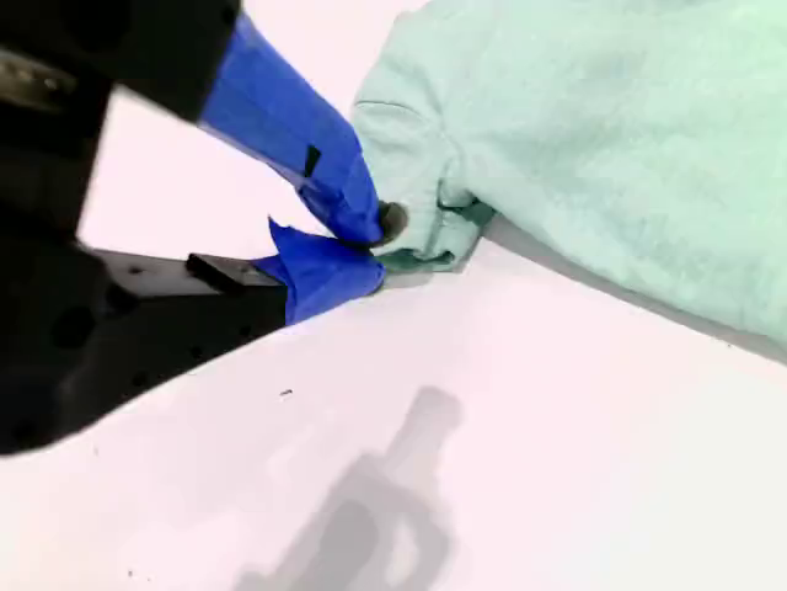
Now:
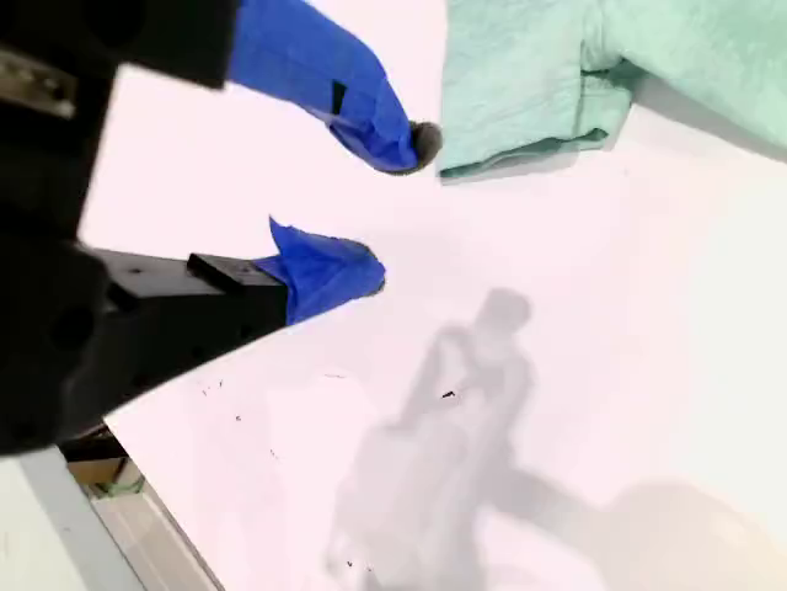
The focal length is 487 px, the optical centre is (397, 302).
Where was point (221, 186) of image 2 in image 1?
[176, 197]
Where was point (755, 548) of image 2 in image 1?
[519, 497]
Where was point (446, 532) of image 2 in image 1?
[266, 500]
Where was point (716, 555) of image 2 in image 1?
[488, 507]
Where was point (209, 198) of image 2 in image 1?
[162, 206]
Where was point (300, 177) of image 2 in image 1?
[243, 194]
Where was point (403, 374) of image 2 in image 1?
[273, 355]
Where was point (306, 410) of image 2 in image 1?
[178, 387]
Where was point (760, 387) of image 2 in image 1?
[547, 360]
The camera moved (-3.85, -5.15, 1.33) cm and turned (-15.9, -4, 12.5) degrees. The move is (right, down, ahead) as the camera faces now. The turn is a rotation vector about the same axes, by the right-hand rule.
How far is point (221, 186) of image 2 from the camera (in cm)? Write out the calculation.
Match in image 1: (176, 197)
Lens distortion: small
With the camera's turn undone = (176, 197) rotated by (15.9, 4, -12.5) degrees = (165, 102)
Shift in y = 102 - 186 = -84 px
Pixels from centre = 102 - 302 = -200 px
Depth = (focal length * move down - pixels from centre * move ahead) / shift = (487 * (-5.15) - (-200) * 1.33) / (-84) = (-2508.05 - (-266)) / (-84) = -2242.05 / (-84) = 26.7 cm
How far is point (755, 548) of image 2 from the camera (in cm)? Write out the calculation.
Match in image 1: (519, 497)
Lens distortion: small
With the camera's turn undone = (519, 497) rotated by (15.9, 4, -12.5) degrees = (571, 323)
Shift in y = 323 - 548 = -225 px
Pixels from centre = 323 - 302 = 21 px
Depth = (focal length * move down - pixels from centre * move ahead) / shift = (487 * (-5.15) - 21 * 1.33) / (-225) = (-2508.05 - 27.93) / (-225) = -2535.98 / (-225) = 11.3 cm
